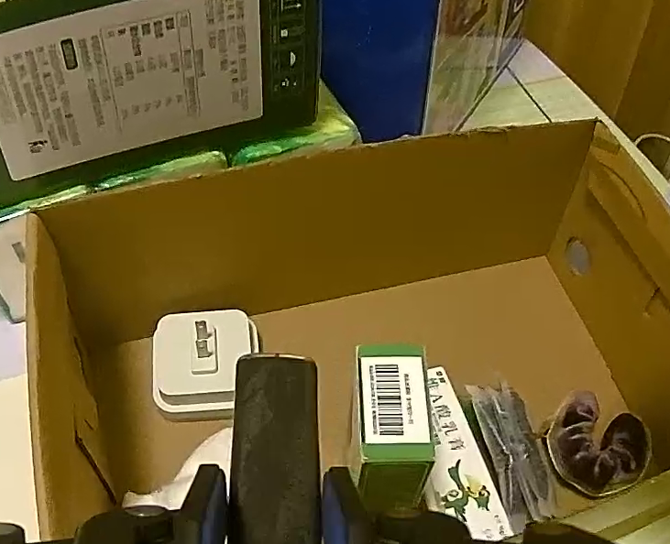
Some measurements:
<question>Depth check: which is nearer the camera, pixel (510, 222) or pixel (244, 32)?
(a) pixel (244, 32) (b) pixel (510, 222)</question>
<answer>a</answer>
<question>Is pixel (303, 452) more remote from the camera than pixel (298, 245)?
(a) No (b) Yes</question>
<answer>a</answer>
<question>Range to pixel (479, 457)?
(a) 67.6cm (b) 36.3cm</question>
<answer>b</answer>
